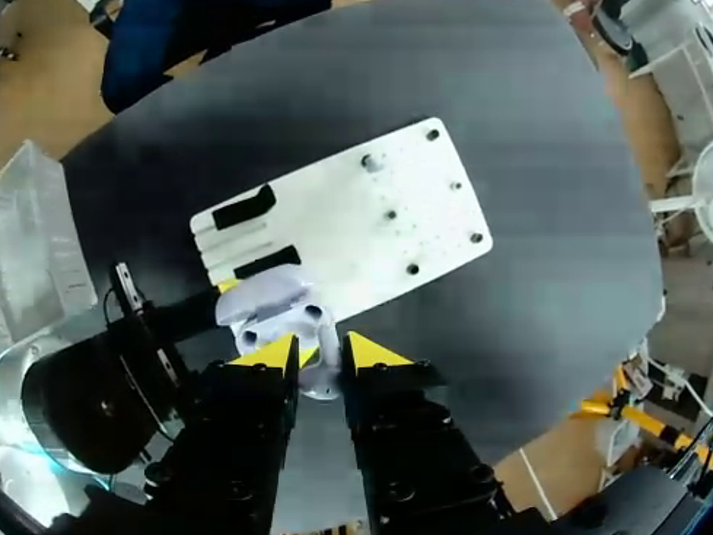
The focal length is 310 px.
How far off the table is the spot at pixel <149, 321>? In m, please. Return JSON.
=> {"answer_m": 0.170}
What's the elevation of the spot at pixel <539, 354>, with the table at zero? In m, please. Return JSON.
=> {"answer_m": 0.000}
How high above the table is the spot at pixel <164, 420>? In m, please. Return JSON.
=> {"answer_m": 0.181}
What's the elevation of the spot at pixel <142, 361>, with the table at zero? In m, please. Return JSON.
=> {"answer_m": 0.176}
